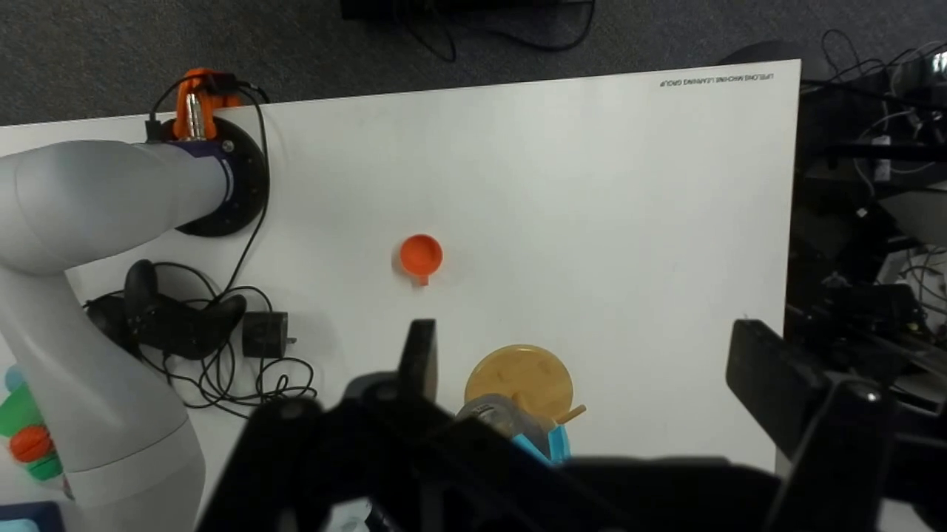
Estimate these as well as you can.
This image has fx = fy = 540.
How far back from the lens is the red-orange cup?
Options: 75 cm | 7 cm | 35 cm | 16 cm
75 cm
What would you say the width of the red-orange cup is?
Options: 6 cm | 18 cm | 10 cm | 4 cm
6 cm
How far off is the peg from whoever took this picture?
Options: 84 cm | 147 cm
84 cm
